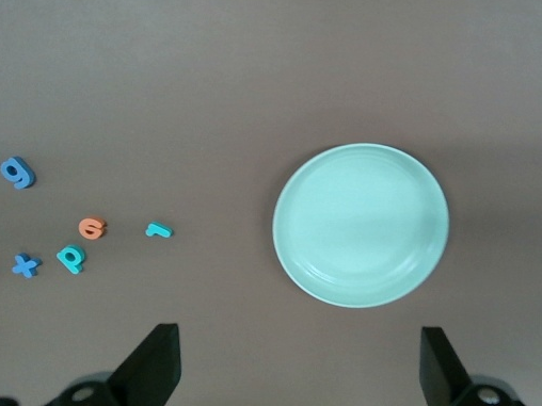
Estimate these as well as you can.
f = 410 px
Q: What lateral correction lines the TCP up with the blue plate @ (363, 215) in centimeters?
A: 5.1cm to the right.
Q: how far forward must the claw go to be level with the blue plate
Give it in centimeters.
A: 32.1cm.
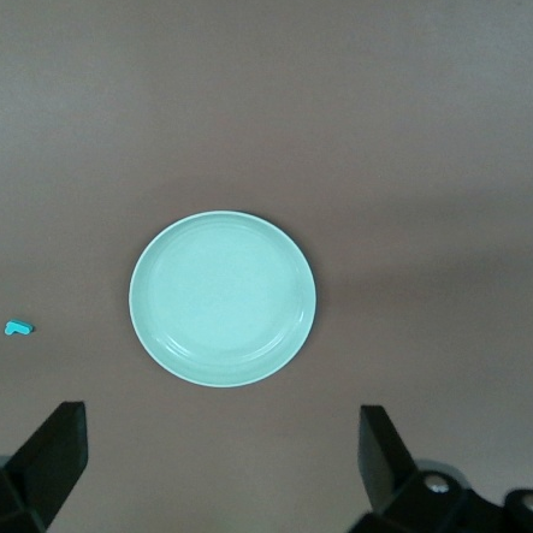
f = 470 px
Q: What lateral correction lines the TCP up with the blue plate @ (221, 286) in centimeters?
A: 2.6cm to the left.
Q: how far forward must the claw go to be level with the blue plate
Give it in centimeters.
A: 35.1cm.
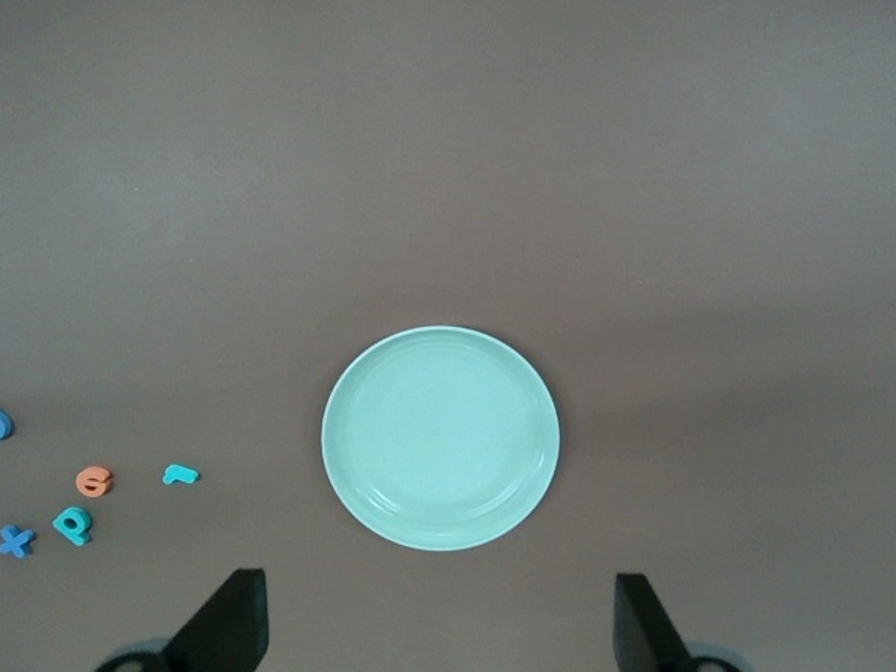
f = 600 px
Q: What lateral correction lines the TCP up with the blue plate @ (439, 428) in centimeters?
A: 2.6cm to the left.
Q: how far forward must the claw go to be level with the blue plate
Give it in centimeters.
A: 35.1cm.
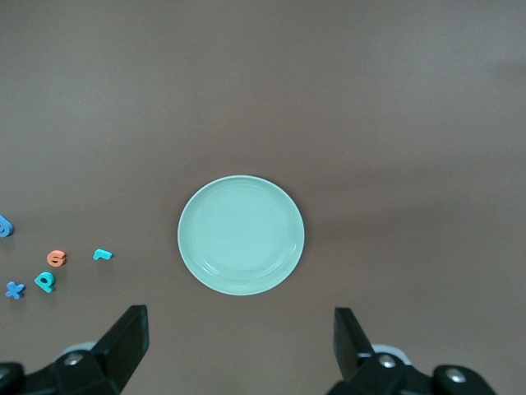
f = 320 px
Q: What lateral correction lines the TCP up with the pale green plate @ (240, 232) in centimeters?
A: 2.6cm to the left.
Q: how far forward must the claw go to be level with the pale green plate
Give it in centimeters.
A: 35.4cm.
